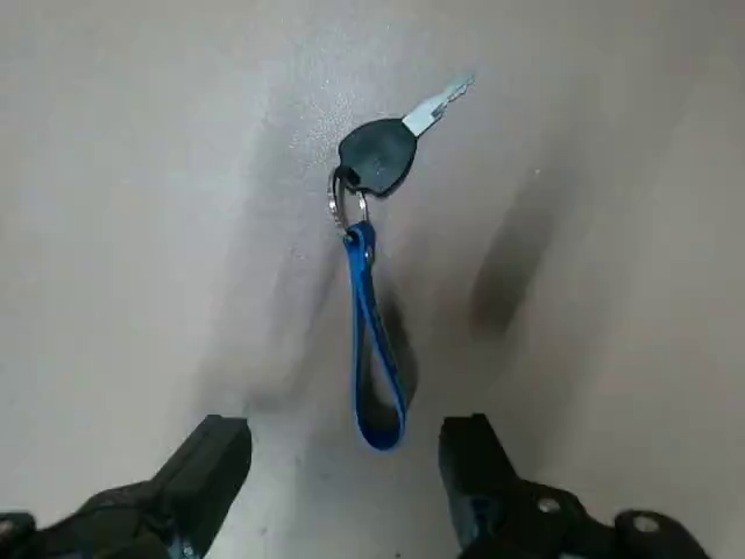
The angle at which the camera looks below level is 80 deg.
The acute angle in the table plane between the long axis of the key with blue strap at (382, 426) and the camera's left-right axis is 84 deg.
